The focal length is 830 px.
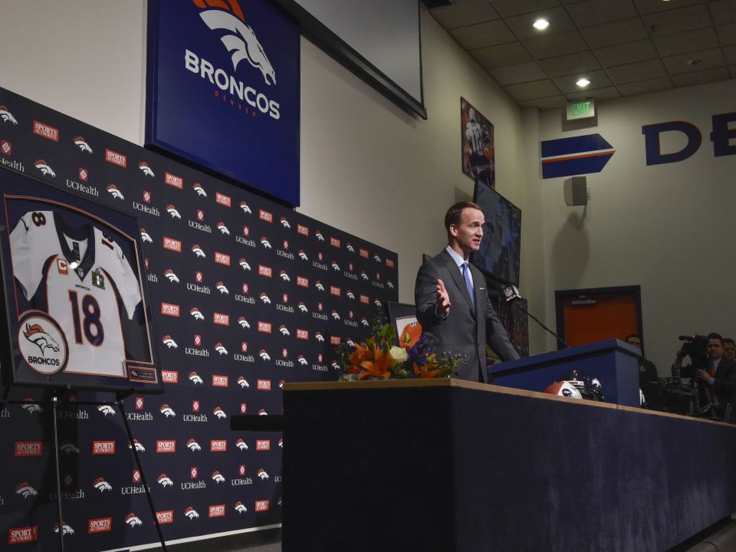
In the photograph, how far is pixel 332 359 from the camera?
222 inches

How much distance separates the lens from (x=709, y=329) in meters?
9.36

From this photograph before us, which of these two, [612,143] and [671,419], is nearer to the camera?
[671,419]

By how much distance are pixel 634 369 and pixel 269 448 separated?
2.48 m

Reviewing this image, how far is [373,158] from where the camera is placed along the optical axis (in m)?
6.66

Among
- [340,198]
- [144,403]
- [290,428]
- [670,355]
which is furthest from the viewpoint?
[670,355]

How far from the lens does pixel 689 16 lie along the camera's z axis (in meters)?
8.06

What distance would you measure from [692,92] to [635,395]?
790 cm

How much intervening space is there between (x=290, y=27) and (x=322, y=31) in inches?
13.7

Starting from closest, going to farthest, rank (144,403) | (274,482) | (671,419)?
(671,419) < (144,403) < (274,482)

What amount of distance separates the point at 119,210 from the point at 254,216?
1760 mm

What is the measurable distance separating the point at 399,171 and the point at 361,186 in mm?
808

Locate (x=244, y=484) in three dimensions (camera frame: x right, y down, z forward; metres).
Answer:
(-0.68, 1.15, 4.55)

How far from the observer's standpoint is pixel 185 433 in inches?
161

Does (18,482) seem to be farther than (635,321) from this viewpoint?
No

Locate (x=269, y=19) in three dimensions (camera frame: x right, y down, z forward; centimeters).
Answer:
(-63, -163, 525)

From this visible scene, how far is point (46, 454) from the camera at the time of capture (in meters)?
3.25

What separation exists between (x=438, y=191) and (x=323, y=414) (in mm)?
6384

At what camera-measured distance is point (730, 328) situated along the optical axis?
9.26m

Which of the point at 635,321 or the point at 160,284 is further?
the point at 635,321

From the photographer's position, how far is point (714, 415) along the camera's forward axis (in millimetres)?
6852

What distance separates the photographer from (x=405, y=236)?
281 inches

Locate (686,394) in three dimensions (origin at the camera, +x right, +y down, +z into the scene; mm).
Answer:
(2513, 935, 6631)
